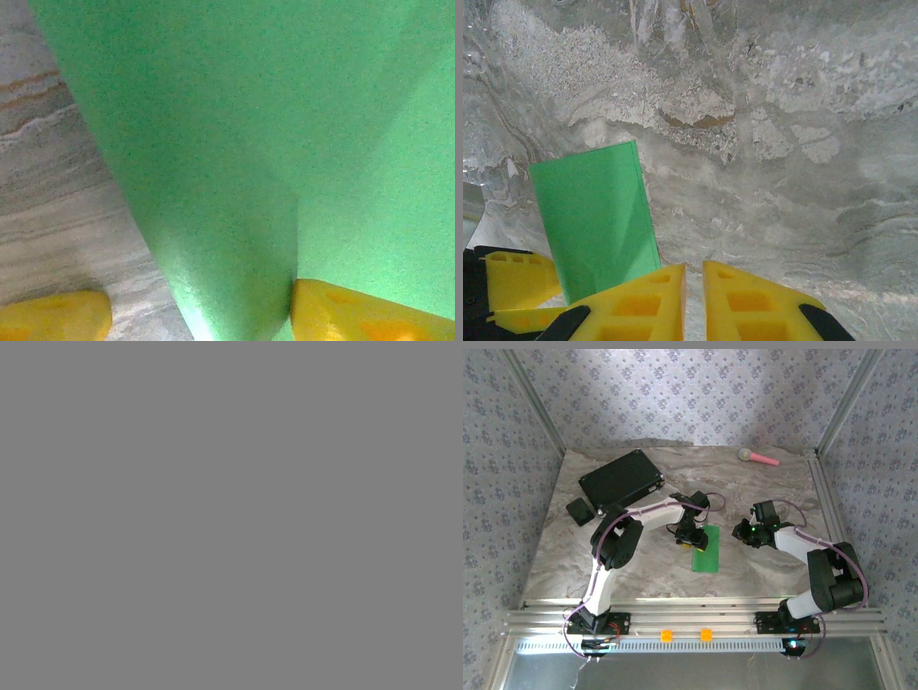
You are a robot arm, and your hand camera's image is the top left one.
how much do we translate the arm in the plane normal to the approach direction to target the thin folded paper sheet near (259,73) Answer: That's 12 millimeters right and 56 millimeters up.
